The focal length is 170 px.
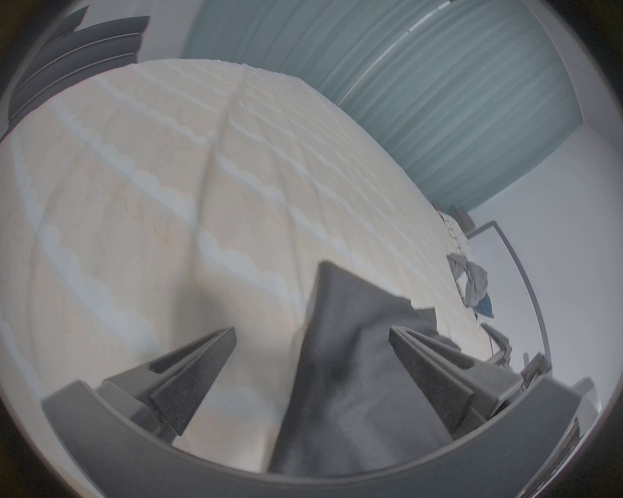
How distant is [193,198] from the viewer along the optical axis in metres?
0.103

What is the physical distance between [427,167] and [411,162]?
171mm

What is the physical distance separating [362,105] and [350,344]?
1.521 meters

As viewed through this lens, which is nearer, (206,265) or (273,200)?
(206,265)

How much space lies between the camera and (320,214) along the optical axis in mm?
184

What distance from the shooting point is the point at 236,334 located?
0.085 meters

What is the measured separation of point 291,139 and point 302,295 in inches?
9.12

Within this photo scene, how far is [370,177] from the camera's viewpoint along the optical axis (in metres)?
0.377

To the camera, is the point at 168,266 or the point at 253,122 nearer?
the point at 168,266

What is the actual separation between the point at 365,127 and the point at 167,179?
4.910ft

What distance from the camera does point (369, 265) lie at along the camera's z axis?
0.199m

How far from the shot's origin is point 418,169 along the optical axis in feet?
4.196

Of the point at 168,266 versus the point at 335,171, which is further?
the point at 335,171

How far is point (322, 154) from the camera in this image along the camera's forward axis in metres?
0.270

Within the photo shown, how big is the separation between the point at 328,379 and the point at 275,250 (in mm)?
97

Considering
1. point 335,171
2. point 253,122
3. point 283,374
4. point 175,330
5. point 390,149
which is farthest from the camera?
point 390,149

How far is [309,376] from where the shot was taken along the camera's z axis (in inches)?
3.36

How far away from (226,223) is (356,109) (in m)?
1.472

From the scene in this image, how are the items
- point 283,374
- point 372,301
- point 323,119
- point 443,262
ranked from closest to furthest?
point 283,374
point 372,301
point 323,119
point 443,262

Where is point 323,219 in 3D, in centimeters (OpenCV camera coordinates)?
(1.4, -3.3, 18.4)

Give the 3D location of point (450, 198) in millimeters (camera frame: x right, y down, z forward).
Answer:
(1487, -539, 1416)

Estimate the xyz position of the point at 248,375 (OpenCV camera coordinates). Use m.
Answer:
(-0.035, 0.071, 0.077)

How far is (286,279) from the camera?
12.2 centimetres
